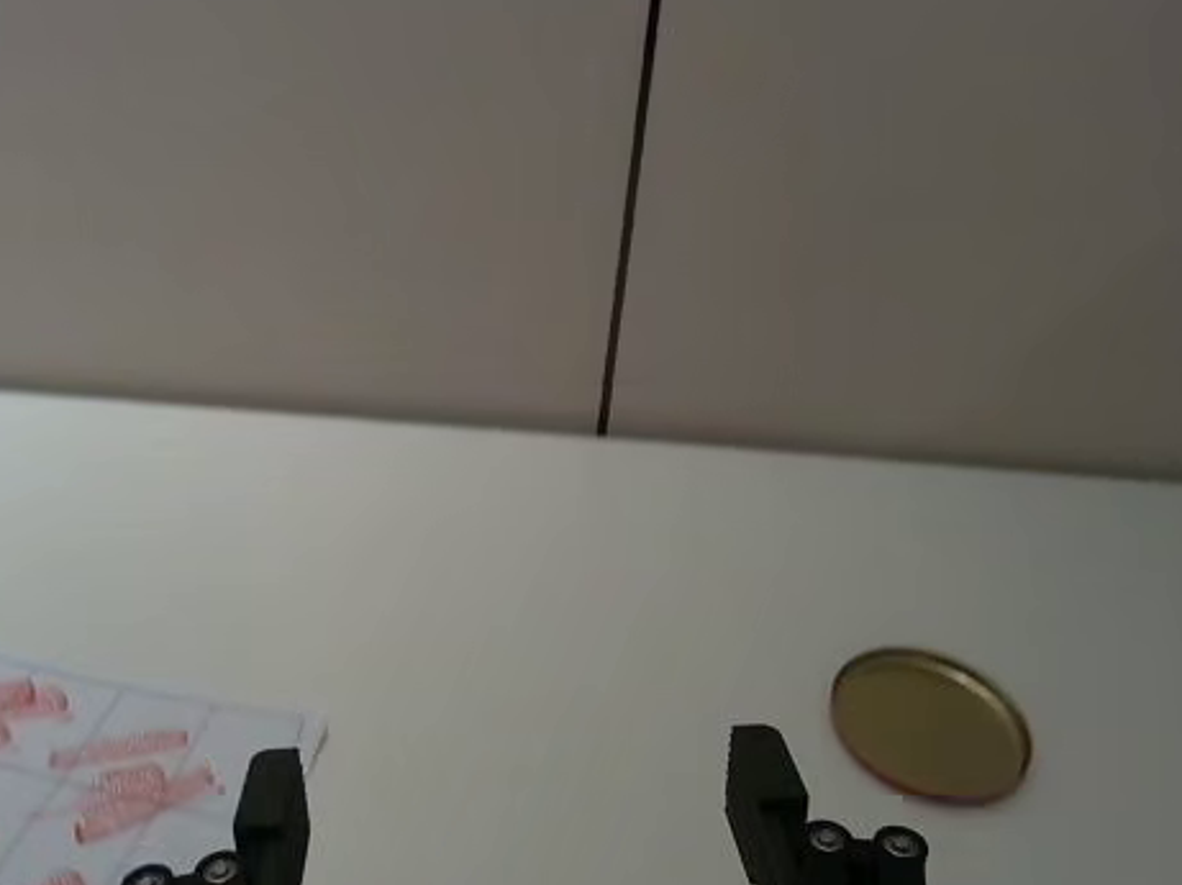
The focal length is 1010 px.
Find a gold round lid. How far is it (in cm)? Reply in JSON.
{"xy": [926, 719], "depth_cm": 35.2}
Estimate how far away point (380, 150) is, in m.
0.405
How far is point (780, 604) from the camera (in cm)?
39.7
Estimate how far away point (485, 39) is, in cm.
37.6
